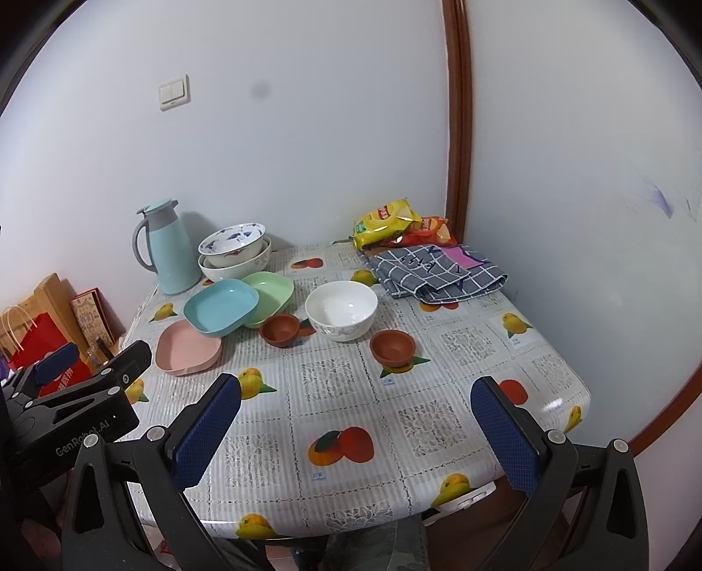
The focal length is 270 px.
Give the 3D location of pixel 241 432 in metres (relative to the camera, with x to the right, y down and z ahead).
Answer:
(-0.160, 0.184, 0.317)

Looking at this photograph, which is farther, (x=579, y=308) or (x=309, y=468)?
(x=579, y=308)

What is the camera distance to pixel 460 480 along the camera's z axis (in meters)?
0.26

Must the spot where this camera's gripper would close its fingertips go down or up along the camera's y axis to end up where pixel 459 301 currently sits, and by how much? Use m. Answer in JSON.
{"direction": "up", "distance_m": 0.034}

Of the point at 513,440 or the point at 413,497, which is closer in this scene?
the point at 513,440

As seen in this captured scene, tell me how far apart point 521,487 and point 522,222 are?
26.59 inches

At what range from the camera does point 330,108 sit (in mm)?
580

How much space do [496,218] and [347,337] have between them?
21.81 inches

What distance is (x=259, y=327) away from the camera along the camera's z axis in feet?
1.56

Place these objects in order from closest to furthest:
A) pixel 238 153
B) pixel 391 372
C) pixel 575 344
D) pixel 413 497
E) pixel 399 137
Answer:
pixel 413 497
pixel 391 372
pixel 575 344
pixel 238 153
pixel 399 137

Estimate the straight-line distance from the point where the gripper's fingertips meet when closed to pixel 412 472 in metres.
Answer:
0.23

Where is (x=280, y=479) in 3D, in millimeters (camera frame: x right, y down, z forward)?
(-94, 220, 269)

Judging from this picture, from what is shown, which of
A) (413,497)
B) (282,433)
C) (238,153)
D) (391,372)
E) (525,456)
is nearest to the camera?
(525,456)

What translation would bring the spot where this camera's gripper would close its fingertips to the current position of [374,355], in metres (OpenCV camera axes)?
(0.026, 0.048, 0.274)

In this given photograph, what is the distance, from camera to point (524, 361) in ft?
1.27

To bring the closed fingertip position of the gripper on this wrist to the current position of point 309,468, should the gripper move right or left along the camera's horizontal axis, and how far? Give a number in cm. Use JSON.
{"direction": "left", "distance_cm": 6.0}

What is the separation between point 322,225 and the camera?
76.5cm

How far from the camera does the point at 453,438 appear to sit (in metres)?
0.30

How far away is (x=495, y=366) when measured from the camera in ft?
1.28

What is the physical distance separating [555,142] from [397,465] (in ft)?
2.16

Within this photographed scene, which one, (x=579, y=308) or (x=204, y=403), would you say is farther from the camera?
(x=579, y=308)

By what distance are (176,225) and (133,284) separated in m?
0.34

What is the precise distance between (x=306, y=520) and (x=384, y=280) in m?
0.45

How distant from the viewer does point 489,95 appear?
51.1 centimetres

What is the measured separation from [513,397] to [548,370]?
98 mm

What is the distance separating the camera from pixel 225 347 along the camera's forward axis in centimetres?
45.0

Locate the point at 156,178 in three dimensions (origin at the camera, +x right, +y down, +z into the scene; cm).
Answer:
(-54.7, -33.2, 53.3)
